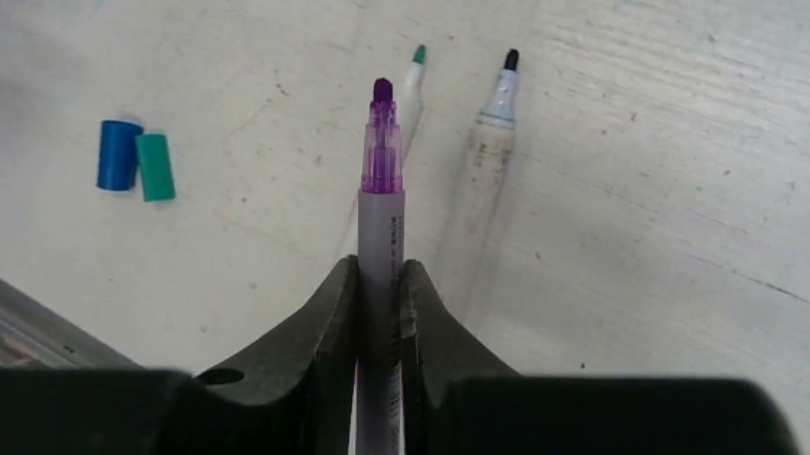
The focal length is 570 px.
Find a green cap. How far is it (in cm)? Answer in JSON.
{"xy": [150, 145], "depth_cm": 25.3}
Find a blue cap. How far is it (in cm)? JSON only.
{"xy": [119, 135], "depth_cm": 25.2}
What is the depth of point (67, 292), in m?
0.293
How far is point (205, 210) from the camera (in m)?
0.257
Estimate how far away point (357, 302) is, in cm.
13.3
